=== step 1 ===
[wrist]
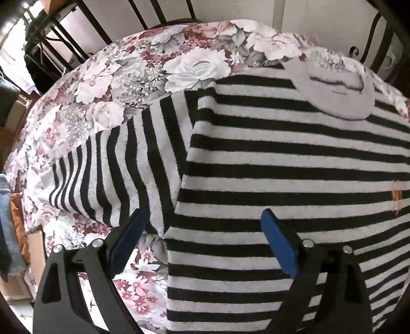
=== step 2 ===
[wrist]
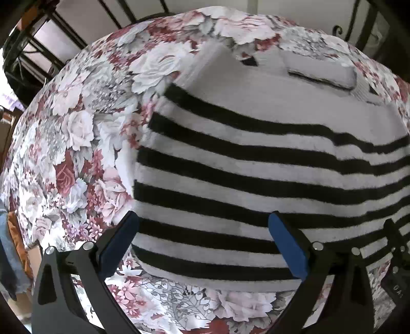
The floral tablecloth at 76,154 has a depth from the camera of 18.1 centimeters.
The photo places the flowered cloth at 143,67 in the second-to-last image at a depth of 20.9 centimeters.
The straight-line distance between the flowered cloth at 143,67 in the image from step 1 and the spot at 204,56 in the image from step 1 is 10.0 centimeters.
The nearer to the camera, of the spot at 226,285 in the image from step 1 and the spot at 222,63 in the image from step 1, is the spot at 226,285 in the image from step 1.
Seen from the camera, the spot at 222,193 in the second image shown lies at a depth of 14.0 centimeters.
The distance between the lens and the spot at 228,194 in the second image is 13.9 centimeters.
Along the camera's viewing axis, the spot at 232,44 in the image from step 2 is 16.0 centimeters out.
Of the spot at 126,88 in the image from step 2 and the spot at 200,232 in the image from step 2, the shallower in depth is the spot at 200,232 in the image from step 2.
